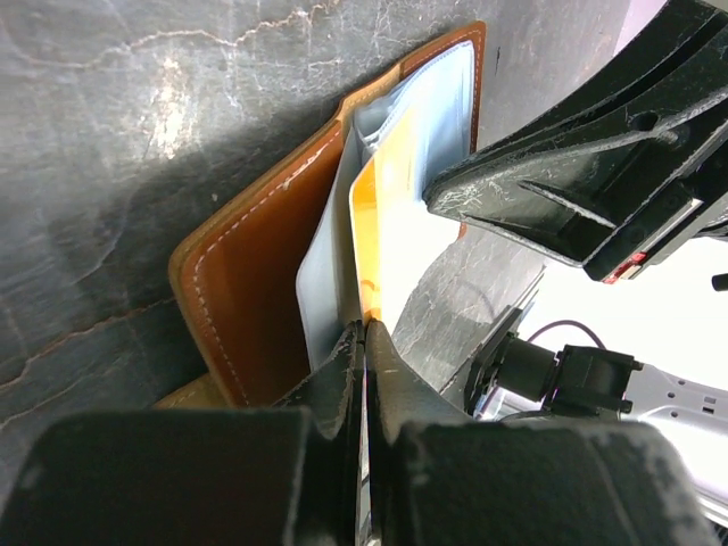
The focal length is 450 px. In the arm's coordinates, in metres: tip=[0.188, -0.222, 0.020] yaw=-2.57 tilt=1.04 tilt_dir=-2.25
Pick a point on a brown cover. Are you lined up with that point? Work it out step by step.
Brown cover: at (233, 270)
Where the gripper would land if lowered vertically: (325, 316)
Offset right in the picture ≈ -0.040 m
Offset up in the picture ≈ 0.045 m
Picture right, in the arm's axes = (cos(yaw), sin(yaw)) = (cos(-2.57), sin(-2.57)) = (-0.841, -0.541)
Picture up, in the arm's axes = (-sin(yaw), cos(yaw)) = (0.541, -0.841)
Move = offset right × picture right + offset up × picture up = -0.040 × (-0.841, -0.541) + 0.045 × (0.541, -0.841) = (0.058, -0.016) m
Target = tip + move = (0.188, -0.222) + (0.058, -0.016) = (0.246, -0.238) m
Distance to move = √(0.058² + (-0.016)²) = 0.060 m
Lined up (within 0.02 m)? 0.060 ≥ 0.02, so no
